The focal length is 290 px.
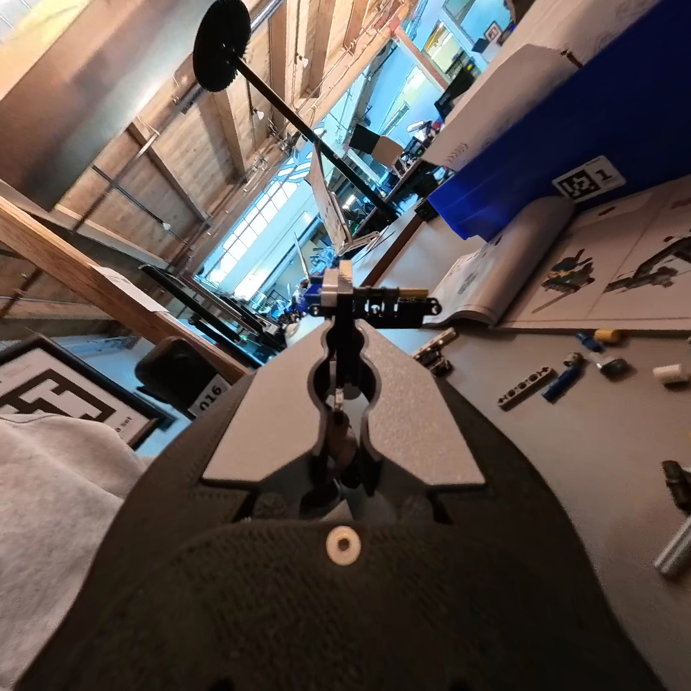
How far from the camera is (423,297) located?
14.7cm

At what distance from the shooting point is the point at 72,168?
1858 millimetres

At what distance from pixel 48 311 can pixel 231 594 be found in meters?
5.139

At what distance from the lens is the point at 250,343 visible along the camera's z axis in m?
3.312

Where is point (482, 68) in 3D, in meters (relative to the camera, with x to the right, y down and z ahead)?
(2.314, -4.685, 4.911)

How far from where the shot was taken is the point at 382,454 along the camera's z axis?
0.229 ft

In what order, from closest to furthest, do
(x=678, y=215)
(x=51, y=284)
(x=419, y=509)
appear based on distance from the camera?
(x=419, y=509), (x=678, y=215), (x=51, y=284)

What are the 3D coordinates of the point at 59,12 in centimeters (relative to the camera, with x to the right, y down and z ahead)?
(-159.7, -185.6, 161.7)

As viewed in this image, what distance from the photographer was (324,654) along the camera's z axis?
3.9cm

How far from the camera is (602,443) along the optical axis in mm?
132

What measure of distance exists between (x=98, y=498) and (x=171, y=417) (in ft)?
15.074

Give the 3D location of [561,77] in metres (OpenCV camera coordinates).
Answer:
(0.134, -0.166, 0.180)

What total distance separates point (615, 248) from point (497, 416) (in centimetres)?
13.8

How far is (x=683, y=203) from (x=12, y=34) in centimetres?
285.6

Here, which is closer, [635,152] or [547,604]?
[547,604]

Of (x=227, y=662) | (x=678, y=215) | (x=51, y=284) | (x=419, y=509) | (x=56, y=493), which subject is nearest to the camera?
(x=227, y=662)

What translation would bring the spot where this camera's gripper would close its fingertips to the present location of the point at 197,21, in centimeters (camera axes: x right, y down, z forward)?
(-99.8, -217.1, 180.0)

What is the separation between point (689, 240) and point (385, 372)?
0.637ft

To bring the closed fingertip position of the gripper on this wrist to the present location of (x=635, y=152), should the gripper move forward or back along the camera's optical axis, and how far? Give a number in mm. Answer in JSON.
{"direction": "forward", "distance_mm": 39}

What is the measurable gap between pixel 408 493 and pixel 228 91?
17.260ft

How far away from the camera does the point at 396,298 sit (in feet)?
0.479

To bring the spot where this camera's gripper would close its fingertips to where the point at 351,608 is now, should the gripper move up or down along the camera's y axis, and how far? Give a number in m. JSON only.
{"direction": "down", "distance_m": 0.053}

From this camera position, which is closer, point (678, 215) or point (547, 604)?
point (547, 604)

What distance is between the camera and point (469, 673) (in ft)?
0.124

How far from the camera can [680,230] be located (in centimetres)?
16.5

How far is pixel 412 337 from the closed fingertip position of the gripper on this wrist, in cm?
24.7

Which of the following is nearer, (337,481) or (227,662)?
(227,662)
